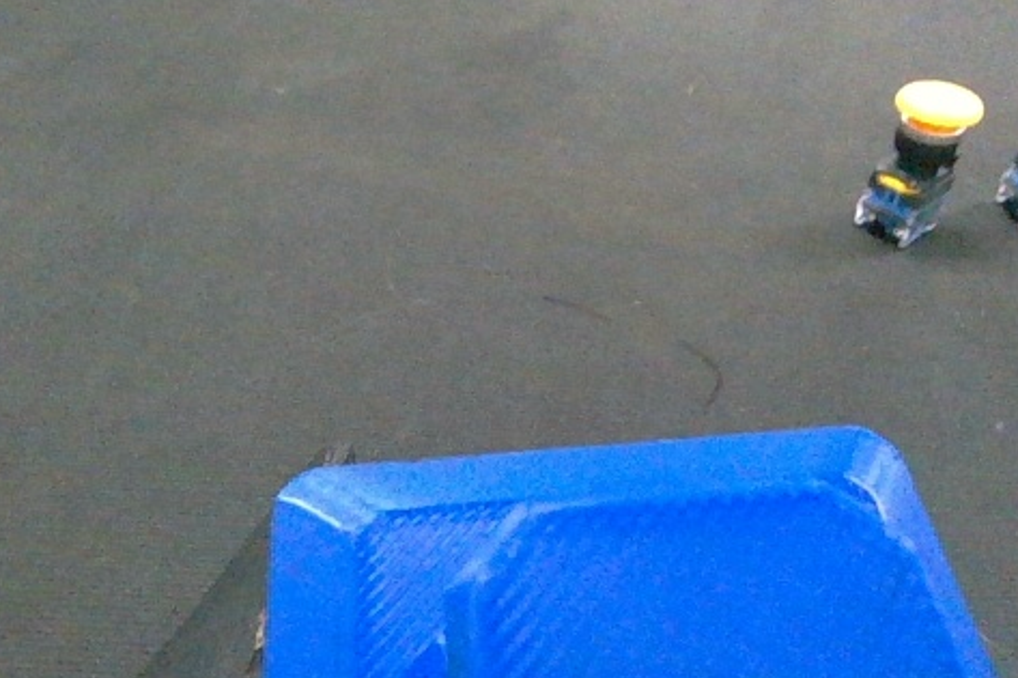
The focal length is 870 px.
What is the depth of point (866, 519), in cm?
6.6
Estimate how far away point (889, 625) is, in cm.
6.1
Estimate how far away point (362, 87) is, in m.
0.61
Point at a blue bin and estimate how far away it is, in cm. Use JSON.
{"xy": [711, 612], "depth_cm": 6.5}
